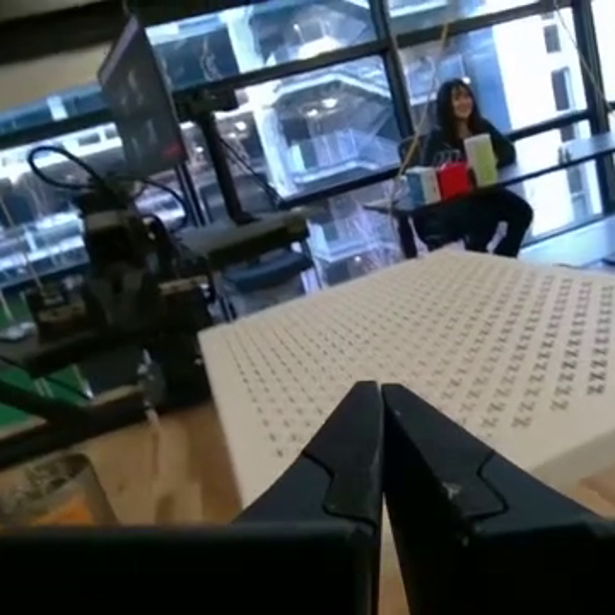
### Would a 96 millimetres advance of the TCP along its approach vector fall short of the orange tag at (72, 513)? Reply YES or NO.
YES.

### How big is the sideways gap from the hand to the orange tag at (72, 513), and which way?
That's 200 millimetres left.

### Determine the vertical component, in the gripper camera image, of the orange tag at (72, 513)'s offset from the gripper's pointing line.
It's 222 millimetres down.

